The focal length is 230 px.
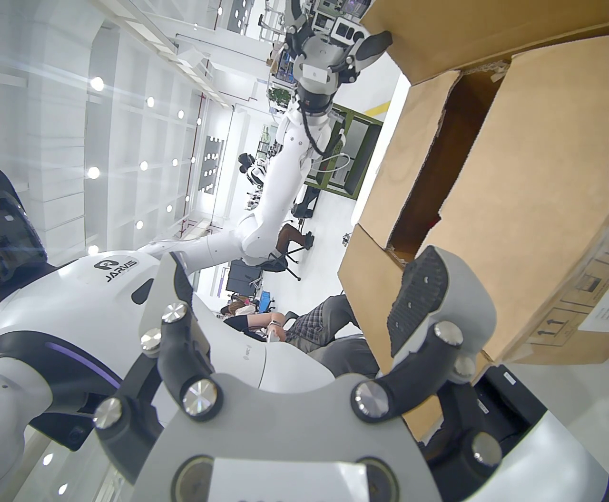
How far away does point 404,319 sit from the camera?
0.088m

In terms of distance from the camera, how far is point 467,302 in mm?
71

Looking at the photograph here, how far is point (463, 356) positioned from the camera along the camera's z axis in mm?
72

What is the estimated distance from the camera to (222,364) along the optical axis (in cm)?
40.9

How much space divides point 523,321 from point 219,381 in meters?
0.196

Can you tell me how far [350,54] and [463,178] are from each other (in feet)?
0.695

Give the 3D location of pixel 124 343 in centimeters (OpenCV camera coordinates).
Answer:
(-25.7, 14.7, 32.5)

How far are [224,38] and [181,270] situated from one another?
733.4 centimetres

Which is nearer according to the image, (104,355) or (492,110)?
(492,110)

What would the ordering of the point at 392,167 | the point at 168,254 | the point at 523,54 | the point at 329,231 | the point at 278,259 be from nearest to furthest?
the point at 168,254 → the point at 523,54 → the point at 392,167 → the point at 329,231 → the point at 278,259

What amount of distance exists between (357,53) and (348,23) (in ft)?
0.421

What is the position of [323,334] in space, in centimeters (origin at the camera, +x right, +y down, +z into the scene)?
(12.2, 43.7, 109.5)

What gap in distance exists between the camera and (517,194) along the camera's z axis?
16.0 cm

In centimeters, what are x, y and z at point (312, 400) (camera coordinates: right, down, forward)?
(0.4, 4.0, 5.8)

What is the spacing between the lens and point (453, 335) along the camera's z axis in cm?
6.7

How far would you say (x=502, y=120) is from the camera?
0.179 metres

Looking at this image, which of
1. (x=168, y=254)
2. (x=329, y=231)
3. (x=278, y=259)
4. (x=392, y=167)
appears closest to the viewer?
(x=168, y=254)

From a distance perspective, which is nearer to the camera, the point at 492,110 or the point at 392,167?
the point at 492,110

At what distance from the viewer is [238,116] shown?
20.548 feet

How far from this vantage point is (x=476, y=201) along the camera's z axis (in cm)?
19.4

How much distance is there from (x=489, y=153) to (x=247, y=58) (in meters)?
7.035

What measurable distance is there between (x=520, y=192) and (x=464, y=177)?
0.059 m
